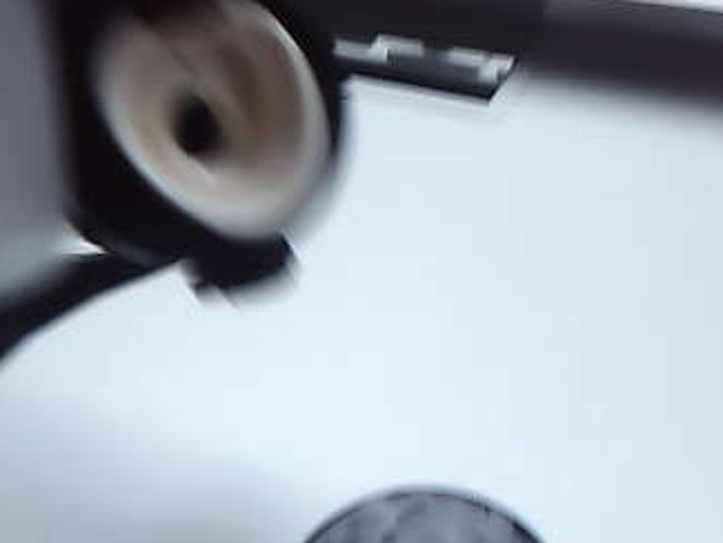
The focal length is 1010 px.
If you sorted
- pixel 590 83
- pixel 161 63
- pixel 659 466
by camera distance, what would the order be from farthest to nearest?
pixel 590 83 → pixel 659 466 → pixel 161 63

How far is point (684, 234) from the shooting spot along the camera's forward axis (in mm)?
492

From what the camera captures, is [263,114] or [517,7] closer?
[263,114]

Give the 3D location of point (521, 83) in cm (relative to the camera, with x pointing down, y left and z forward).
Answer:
(-11.3, -9.7, 60.9)

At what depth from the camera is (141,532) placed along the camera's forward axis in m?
0.398

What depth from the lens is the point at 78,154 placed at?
20.9 centimetres

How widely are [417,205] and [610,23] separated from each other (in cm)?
21.5

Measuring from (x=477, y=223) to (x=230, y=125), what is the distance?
315 mm

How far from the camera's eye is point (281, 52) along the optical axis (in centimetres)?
20.7

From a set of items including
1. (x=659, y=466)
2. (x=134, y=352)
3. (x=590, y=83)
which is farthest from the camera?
(x=590, y=83)

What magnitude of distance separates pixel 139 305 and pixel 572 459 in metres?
0.223

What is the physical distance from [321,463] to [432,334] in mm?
84

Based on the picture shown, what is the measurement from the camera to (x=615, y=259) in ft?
1.588

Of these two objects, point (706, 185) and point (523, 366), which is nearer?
point (523, 366)

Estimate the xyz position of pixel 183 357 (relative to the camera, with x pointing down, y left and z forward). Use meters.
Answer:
(0.040, 0.082, 0.467)

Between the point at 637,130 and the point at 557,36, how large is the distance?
0.113m

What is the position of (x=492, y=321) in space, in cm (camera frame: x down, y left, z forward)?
(2.3, -6.0, 46.3)

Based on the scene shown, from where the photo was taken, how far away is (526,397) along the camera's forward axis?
42.8 centimetres

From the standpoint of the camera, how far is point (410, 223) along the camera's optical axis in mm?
522

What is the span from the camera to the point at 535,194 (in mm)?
529

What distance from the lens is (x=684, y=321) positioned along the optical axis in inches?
17.69

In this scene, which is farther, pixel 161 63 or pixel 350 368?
pixel 350 368

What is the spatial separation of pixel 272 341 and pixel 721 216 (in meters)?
0.229
